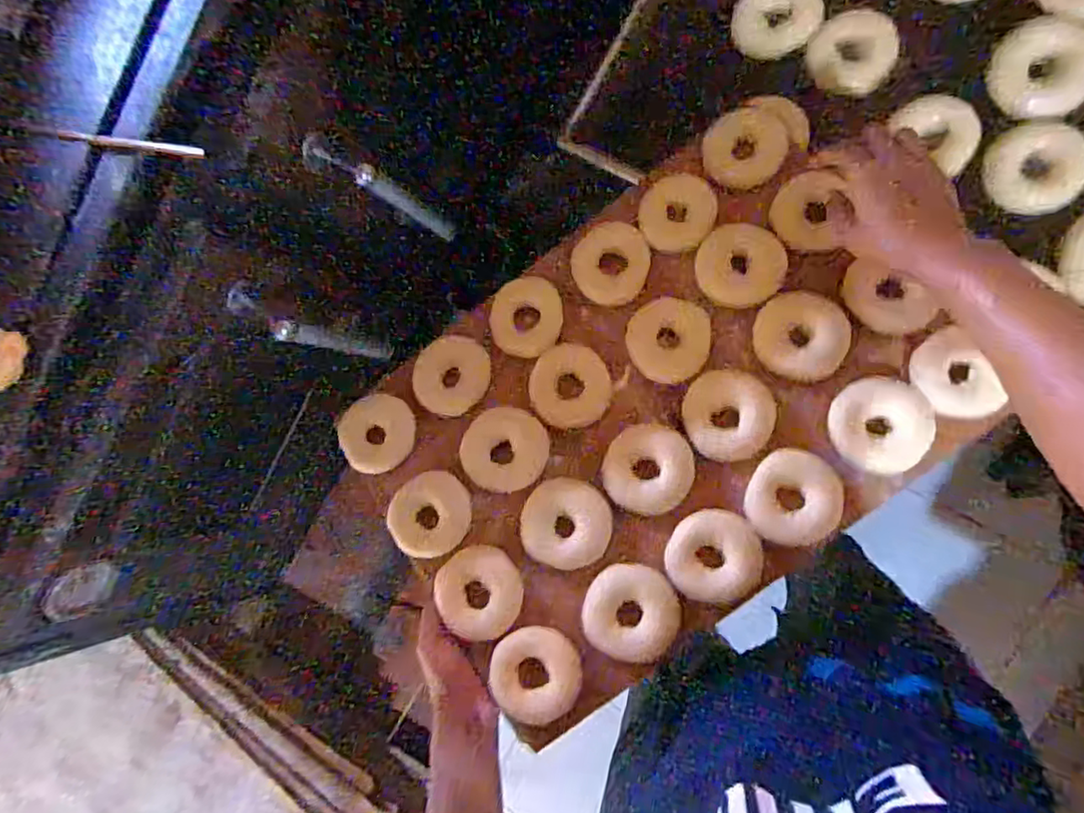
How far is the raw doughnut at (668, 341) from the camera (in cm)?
67.3
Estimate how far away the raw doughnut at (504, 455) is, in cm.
67.9
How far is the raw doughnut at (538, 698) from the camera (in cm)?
62.5
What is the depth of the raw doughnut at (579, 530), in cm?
65.2
